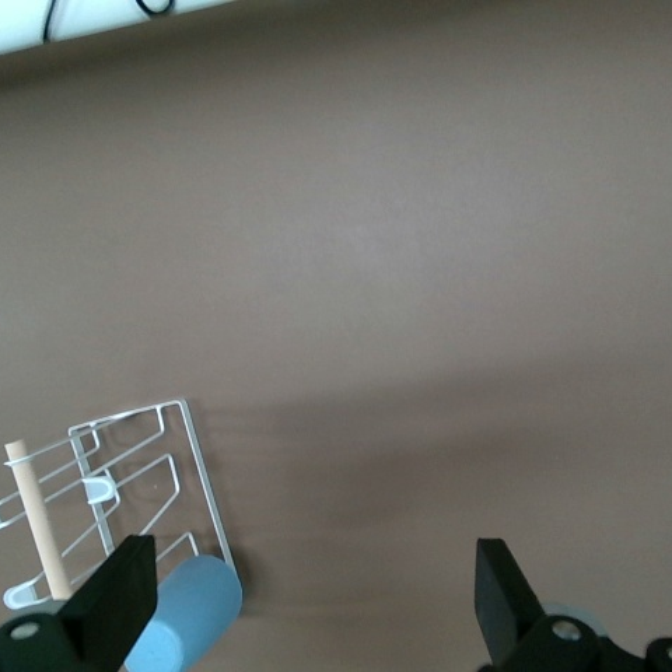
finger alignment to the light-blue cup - Left by 0.128 meters, then down by 0.195 meters
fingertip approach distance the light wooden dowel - 0.242 meters
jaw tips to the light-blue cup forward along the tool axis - 0.307 meters
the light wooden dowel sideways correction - Left by 0.238 meters
